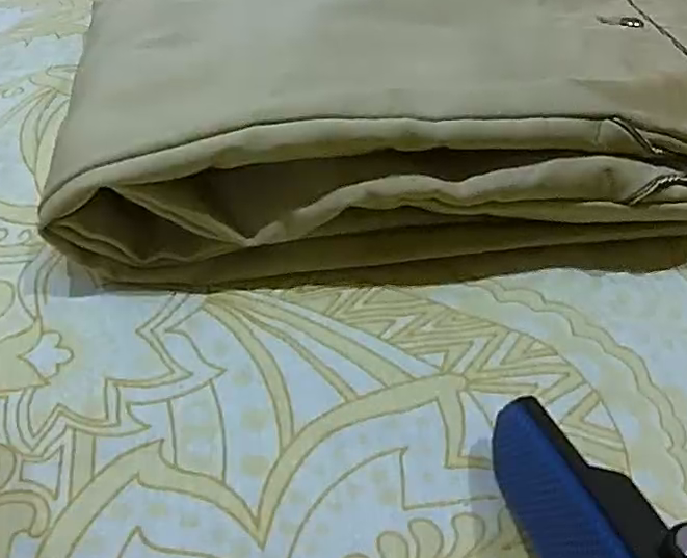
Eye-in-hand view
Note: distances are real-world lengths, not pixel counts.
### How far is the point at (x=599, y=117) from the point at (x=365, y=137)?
64 mm

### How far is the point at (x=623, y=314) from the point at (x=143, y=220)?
123 mm

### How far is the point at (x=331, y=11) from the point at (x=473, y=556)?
183 mm

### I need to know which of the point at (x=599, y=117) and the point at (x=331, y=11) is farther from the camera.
The point at (x=331, y=11)

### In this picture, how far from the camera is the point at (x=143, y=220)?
141 mm

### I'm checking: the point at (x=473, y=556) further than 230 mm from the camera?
No

